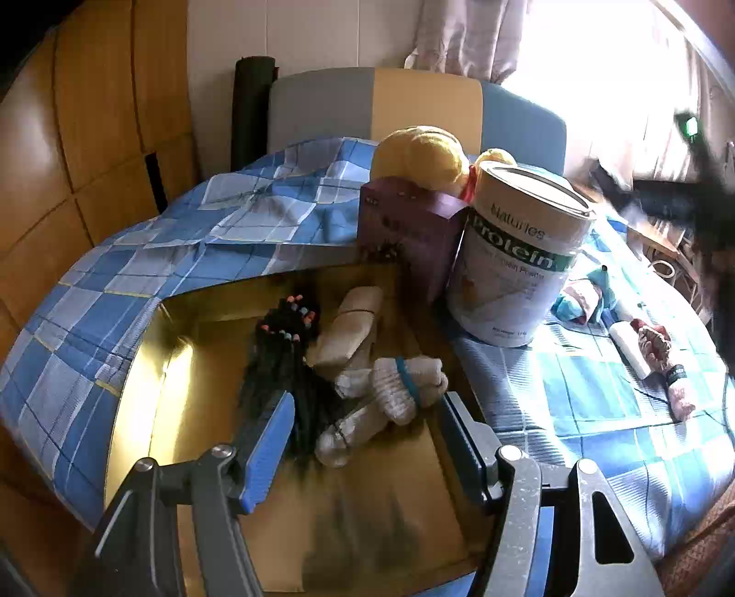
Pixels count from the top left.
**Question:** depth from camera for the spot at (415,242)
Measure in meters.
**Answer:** 0.266 m

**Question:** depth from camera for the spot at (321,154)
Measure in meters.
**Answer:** 0.634 m

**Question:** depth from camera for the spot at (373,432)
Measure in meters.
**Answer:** 0.192 m

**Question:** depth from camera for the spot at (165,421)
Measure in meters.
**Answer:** 0.207 m

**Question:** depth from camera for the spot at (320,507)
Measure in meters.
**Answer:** 0.170 m

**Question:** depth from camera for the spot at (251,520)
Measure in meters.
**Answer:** 0.158 m

